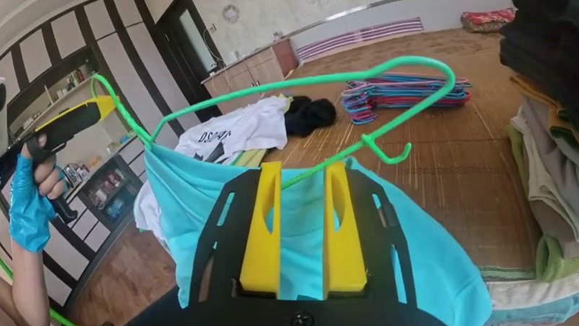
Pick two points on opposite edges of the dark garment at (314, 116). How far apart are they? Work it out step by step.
True size ≈ 19.0 cm
Endpoints: (284, 116), (335, 116)
Size in pixels = 335 − 284 = 51 px
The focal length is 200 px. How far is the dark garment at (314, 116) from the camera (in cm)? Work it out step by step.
Distance = focal length × true size / size in pixels = 200 × 19.0 / 51 = 74.5 cm
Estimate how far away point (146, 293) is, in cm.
114.9
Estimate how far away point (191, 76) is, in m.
3.23
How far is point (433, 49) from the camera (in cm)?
105.3
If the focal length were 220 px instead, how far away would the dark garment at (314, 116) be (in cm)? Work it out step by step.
Distance = focal length × true size / size in pixels = 220 × 19.0 / 51 = 82.0 cm
